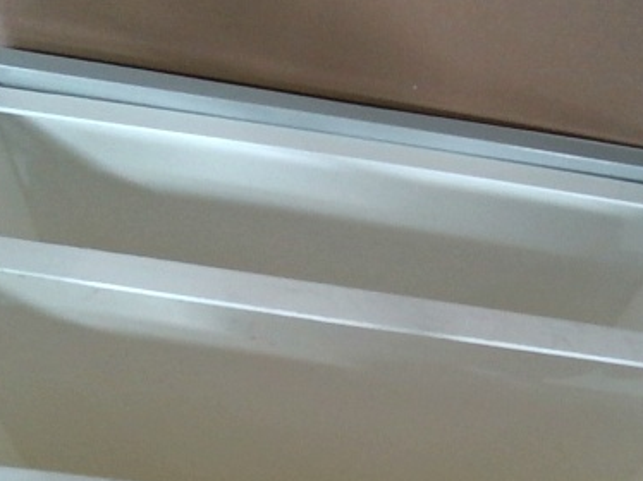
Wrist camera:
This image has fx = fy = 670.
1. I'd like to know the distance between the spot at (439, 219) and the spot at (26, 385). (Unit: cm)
15.3
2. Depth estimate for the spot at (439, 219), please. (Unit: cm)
24.5
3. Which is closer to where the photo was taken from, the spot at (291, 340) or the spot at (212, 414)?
spot at (291, 340)
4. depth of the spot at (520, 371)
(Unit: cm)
18.8
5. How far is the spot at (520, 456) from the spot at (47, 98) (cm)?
20.2
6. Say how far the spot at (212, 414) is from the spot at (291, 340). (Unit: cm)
5.3
